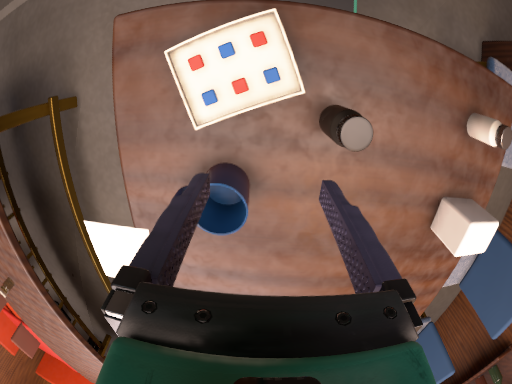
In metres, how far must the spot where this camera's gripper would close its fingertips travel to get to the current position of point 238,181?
0.187

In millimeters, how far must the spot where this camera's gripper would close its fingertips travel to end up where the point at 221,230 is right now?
216

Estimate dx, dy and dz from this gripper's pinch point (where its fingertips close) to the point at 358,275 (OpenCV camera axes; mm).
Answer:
(38, 41, -77)

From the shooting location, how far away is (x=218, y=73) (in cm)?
31.7

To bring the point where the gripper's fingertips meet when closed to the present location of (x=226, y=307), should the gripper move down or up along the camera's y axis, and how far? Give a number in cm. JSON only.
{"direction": "down", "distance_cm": 3.4}

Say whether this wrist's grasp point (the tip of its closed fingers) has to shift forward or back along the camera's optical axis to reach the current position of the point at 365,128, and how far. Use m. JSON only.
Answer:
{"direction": "forward", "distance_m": 0.099}

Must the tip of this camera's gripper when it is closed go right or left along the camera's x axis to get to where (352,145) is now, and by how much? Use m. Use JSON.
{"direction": "right", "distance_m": 0.117}

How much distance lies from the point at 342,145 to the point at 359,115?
51mm

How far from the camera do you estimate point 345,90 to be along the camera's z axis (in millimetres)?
341

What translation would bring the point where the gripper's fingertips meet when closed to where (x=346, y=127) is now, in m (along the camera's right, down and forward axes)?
(0.106, -0.077, 0.100)

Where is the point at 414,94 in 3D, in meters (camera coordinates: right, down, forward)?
(0.291, -0.179, 0.331)

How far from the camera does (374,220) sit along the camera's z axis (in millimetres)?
452

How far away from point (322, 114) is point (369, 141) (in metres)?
0.102

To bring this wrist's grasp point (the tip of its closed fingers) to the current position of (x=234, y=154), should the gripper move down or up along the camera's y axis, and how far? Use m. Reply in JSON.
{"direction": "up", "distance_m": 0.061}

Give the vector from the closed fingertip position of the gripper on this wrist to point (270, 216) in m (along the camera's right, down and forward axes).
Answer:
(0.021, 0.052, 0.284)

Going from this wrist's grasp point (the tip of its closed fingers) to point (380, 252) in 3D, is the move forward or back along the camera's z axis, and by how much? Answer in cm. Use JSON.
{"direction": "back", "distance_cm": 7.7}

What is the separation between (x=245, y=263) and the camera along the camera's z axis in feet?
1.678

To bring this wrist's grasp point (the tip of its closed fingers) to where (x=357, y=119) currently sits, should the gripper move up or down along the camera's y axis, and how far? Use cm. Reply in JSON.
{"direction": "up", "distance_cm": 8.7}

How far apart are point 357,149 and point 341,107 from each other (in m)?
0.076

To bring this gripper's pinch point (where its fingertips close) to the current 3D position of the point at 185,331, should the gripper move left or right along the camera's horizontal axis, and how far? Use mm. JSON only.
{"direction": "left", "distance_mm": 24}
